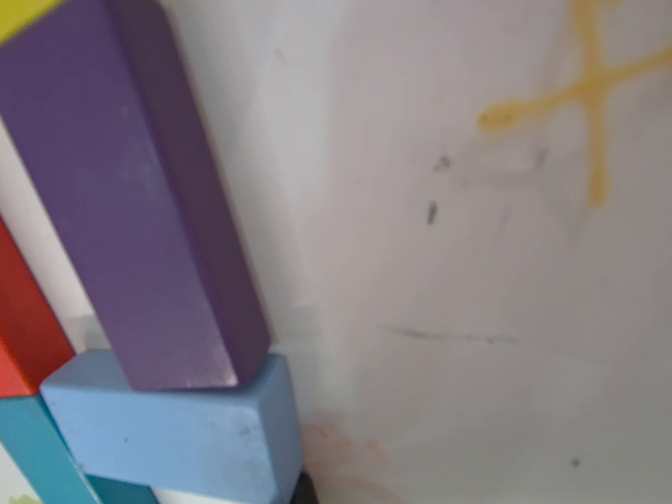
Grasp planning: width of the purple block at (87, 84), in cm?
Approximately 3.0 centimetres.
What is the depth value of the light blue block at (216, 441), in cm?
Approximately 7.3 centimetres.
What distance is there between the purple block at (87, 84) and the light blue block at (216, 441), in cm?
Approximately 6.2 centimetres.
